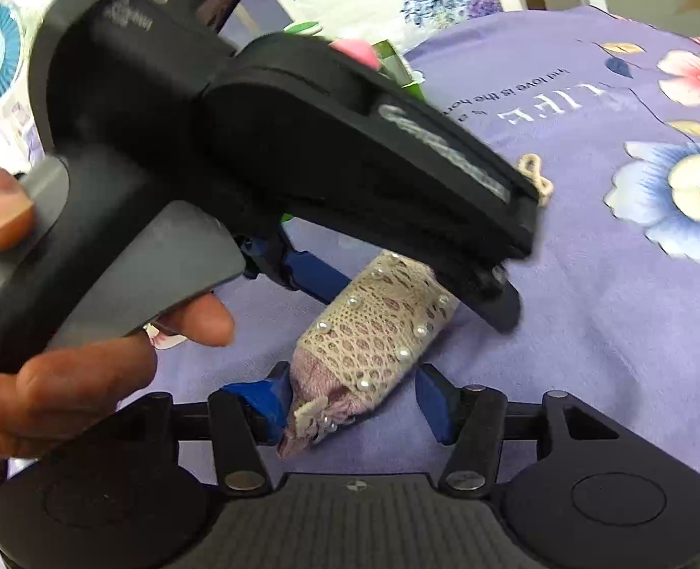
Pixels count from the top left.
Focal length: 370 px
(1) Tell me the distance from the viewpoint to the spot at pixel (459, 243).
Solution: ~9 cm
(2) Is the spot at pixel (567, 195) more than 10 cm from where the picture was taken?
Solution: yep
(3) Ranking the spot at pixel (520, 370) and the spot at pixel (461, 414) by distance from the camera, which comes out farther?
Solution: the spot at pixel (520, 370)
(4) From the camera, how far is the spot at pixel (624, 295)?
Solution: ~12 cm
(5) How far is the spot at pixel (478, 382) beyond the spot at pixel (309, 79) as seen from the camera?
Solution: ~7 cm
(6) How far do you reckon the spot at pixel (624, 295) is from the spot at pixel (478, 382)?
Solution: ~7 cm
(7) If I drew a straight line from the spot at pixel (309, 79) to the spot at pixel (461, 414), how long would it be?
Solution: ~8 cm
